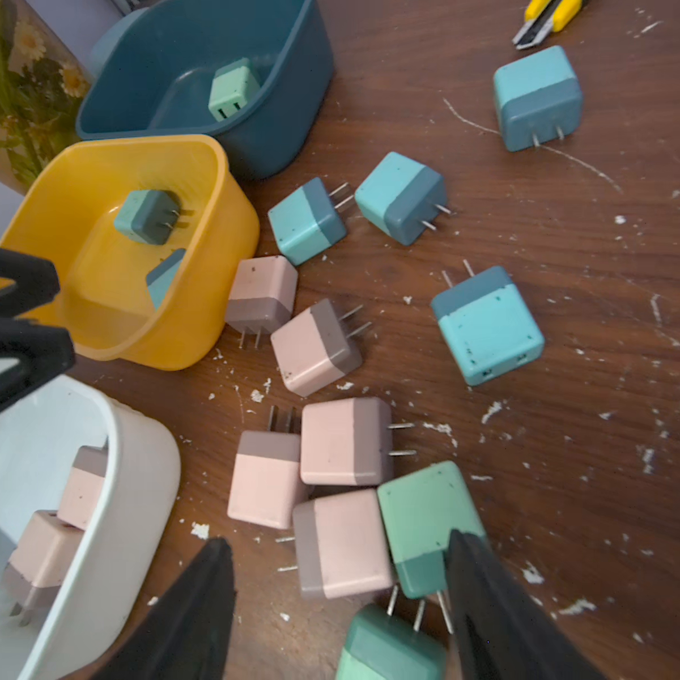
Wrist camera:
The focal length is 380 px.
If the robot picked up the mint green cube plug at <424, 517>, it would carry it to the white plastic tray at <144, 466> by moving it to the left in the frame.
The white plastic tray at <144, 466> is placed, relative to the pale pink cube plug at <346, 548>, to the left in this shot.
